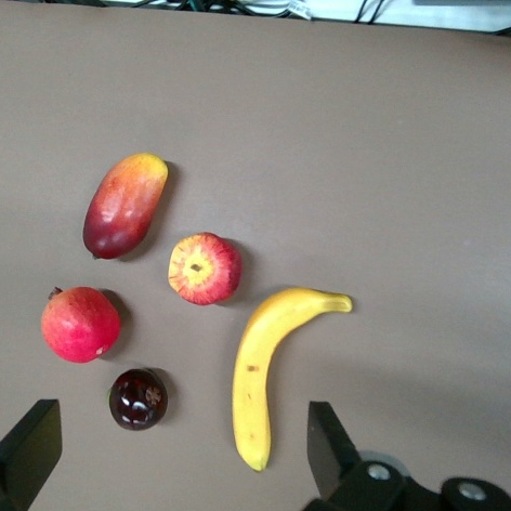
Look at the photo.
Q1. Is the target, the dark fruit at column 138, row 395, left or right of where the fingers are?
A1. left

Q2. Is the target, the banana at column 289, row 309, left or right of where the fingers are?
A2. right

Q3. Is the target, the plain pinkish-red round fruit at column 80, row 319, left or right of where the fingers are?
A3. left

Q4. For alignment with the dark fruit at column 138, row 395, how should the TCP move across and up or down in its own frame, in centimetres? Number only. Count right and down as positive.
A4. [-6.2, 9.0]

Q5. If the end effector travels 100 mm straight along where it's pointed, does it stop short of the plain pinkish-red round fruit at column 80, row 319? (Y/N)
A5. Y

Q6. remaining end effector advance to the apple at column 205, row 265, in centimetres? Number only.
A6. 22.4

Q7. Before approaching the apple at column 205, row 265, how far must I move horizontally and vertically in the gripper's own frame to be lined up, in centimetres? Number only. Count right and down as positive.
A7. [0.5, -4.2]

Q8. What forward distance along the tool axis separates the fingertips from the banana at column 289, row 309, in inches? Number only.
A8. 9.0

